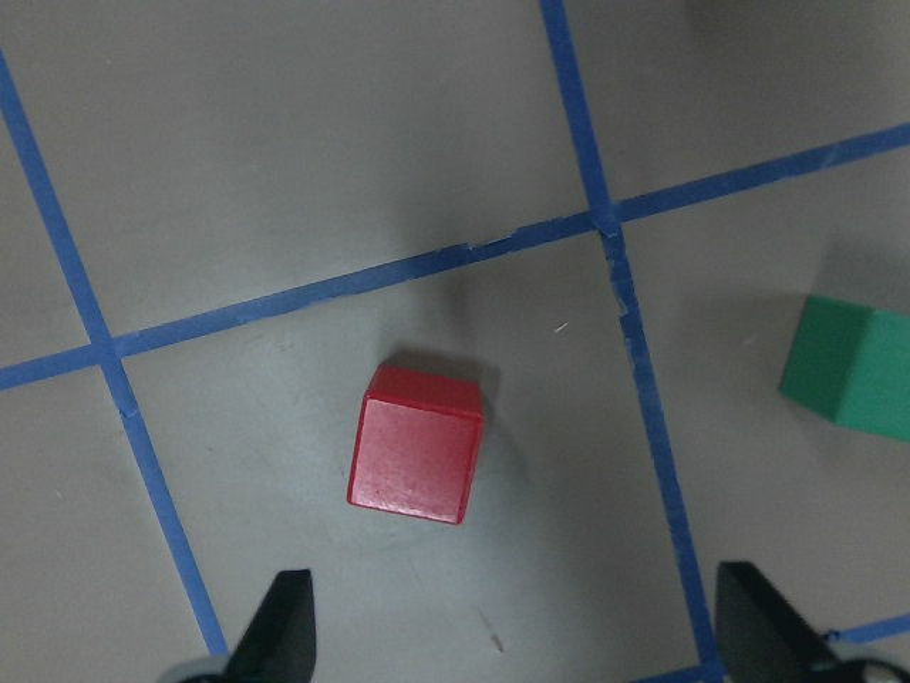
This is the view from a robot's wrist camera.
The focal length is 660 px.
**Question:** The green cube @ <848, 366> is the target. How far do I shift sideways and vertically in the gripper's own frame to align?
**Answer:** 5.6 inches to the right / 1.4 inches up

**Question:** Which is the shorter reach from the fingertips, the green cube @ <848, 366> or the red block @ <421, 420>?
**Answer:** the red block

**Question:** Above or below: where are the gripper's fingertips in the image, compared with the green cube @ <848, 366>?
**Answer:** below

